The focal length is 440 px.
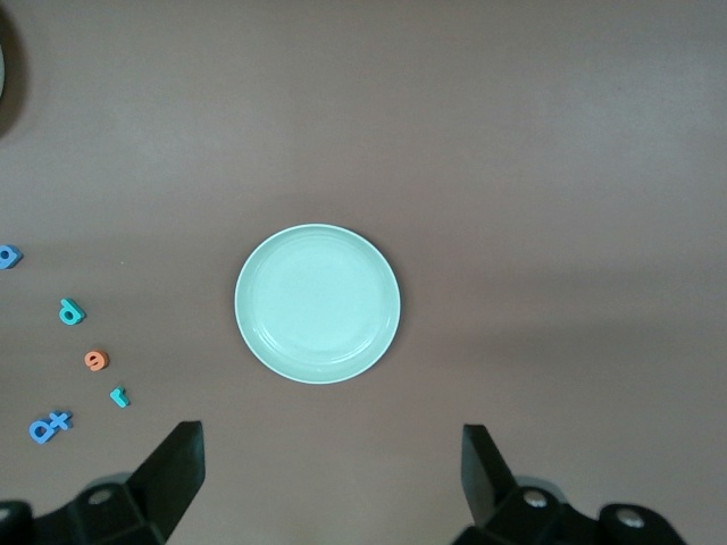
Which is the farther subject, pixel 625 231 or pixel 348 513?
pixel 348 513

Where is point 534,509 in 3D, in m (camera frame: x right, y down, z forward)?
(0.039, 0.054, 0.100)

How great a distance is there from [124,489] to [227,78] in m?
0.493

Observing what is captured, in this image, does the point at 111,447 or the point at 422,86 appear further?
the point at 111,447

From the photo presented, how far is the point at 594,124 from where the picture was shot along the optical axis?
500 millimetres

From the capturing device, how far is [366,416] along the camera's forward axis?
1.900 feet

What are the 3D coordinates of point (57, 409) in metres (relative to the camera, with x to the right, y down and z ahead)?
(-0.420, 0.184, 0.592)

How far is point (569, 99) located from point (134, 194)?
0.524m

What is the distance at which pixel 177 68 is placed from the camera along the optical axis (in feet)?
1.647

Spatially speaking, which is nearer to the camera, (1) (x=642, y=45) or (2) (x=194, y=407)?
(1) (x=642, y=45)

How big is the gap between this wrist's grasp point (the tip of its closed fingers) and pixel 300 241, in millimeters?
382

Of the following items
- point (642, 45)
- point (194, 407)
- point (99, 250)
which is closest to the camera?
point (642, 45)

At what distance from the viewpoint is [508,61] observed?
1.607ft

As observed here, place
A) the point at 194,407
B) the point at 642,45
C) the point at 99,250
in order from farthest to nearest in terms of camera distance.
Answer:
1. the point at 194,407
2. the point at 99,250
3. the point at 642,45

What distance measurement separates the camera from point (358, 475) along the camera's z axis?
59.7 centimetres

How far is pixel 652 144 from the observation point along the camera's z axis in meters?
0.502

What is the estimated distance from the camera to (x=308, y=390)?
1.885 feet

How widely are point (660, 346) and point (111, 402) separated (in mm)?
719

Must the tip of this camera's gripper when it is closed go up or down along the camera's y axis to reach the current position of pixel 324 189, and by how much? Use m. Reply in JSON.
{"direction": "up", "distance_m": 0.161}

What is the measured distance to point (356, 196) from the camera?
1.719 ft

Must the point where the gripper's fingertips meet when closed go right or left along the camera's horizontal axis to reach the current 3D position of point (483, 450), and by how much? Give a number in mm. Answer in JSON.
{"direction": "right", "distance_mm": 45}

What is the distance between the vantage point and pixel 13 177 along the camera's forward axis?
53.2cm

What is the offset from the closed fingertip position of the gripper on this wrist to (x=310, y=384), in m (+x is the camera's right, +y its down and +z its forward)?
(-0.062, 0.084, 0.409)

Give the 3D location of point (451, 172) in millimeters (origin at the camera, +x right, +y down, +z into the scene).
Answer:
(100, -120, 515)

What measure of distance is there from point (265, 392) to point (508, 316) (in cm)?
32.8

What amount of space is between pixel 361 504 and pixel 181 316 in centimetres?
35.5

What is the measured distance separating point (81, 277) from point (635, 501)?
78.9cm
